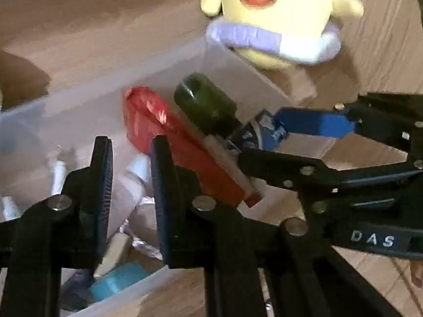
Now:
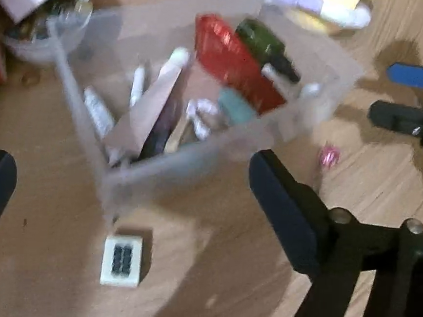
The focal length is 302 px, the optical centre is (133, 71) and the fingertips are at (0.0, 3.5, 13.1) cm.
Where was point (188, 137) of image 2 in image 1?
[124, 254]
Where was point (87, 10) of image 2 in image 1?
out of view
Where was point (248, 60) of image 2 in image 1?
[190, 137]
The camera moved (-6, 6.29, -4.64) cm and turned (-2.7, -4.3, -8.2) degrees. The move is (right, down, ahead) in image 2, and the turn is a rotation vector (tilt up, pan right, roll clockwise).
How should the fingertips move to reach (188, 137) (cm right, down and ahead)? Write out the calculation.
Match in image 1: (124, 254)
Lens distortion: too large to triangulate
Depth: about 23.8 cm
Right of the camera: about 4.5 cm
Down from the camera: about 5.3 cm
Offset = (right, down, depth) - fingertips = (4.5, 5.3, 23.8) - (0.0, 3.5, 13.1) = (4.5, 1.8, 10.7) cm
Between the fingers? no
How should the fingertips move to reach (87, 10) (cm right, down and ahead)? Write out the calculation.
Match in image 1: out of view, so can't triangulate
Depth: about 31.4 cm
Right of the camera: about -5.0 cm
Down from the camera: about -6.5 cm
Offset = (right, down, depth) - fingertips = (-5.0, -6.5, 31.4) - (0.0, 3.5, 13.1) = (-5.0, -10.0, 18.3) cm
Between the fingers? no
